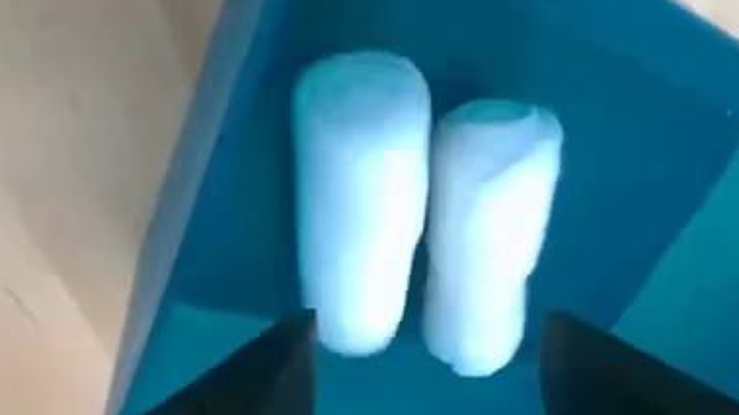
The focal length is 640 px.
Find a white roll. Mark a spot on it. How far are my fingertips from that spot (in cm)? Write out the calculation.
Where the fingertips would meet: at (440, 331), depth ≈ 10.9 cm
White roll: at (359, 92), depth ≈ 11.6 cm
Ahead = object depth − fingertip depth = 11.6 − 10.9 = 0.7 cm
Right of the fingertips ≈ -1.4 cm
Down from the fingertips ≈ -4.3 cm
Distance = √(ahead² + right² + down²) = √(0.7² + (-1.4)² + (-4.3)²) = 4.6 cm
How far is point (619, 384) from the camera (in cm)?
8.0
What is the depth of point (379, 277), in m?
0.132
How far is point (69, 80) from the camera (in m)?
0.138
